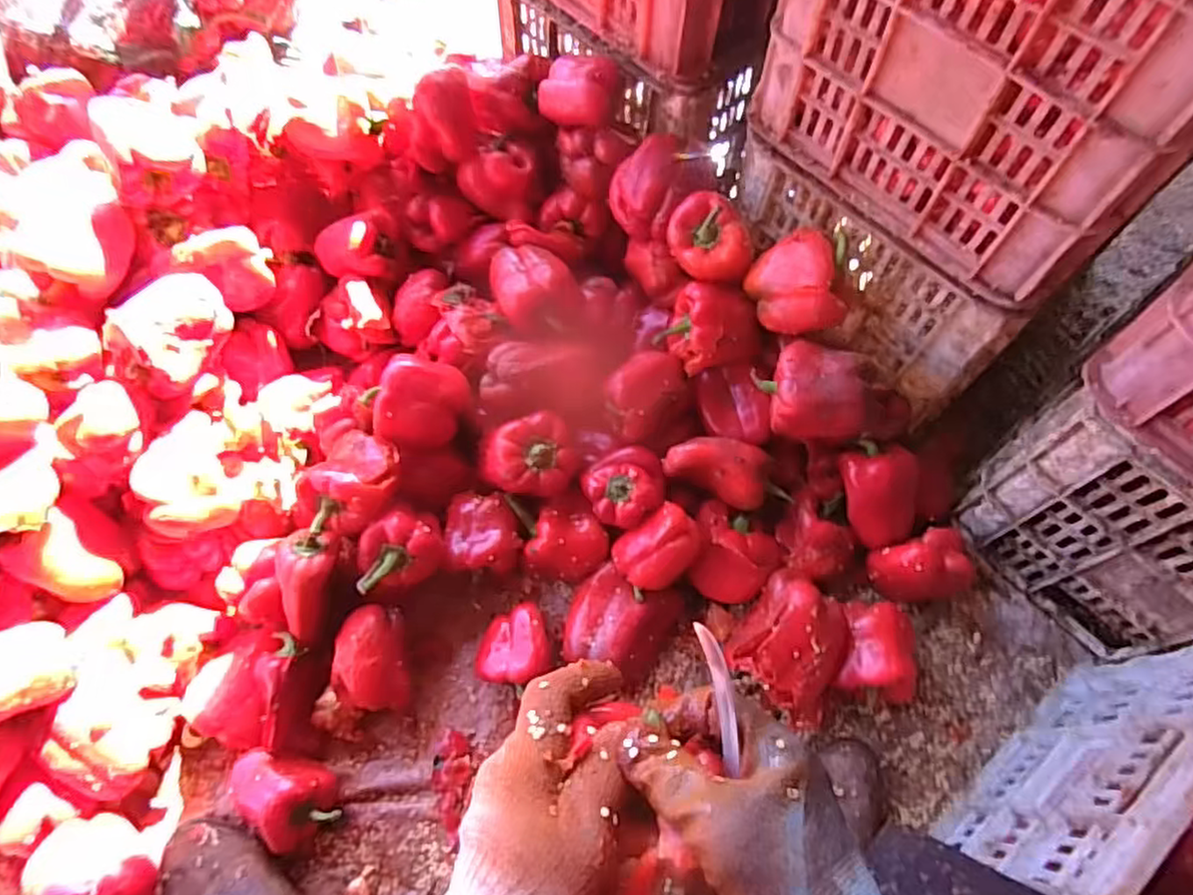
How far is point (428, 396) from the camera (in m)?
0.691
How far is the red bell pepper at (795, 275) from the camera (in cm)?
71.8
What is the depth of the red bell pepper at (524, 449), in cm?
73.8
